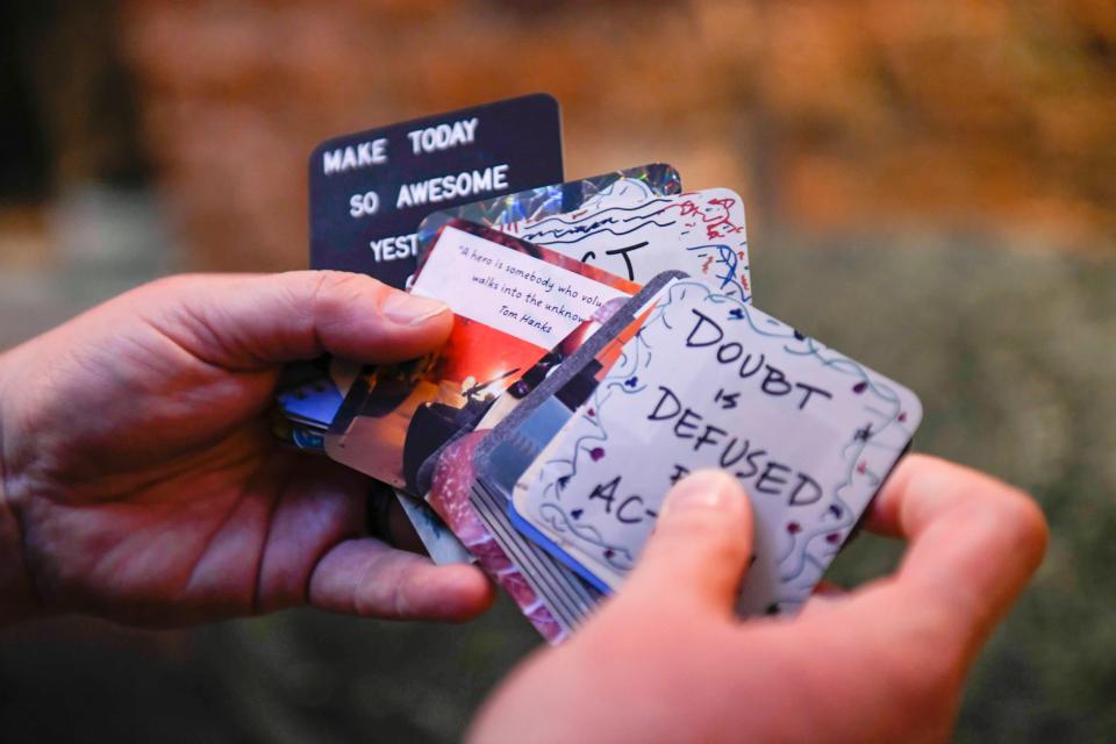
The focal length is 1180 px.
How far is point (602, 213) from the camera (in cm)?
28.5
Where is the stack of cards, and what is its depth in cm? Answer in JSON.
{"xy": [580, 365], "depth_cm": 26.6}
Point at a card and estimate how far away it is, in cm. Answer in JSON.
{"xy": [725, 426], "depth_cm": 24.6}
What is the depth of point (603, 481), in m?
0.250
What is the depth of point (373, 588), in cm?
29.0
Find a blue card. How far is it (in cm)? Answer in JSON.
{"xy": [423, 179], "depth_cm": 30.2}
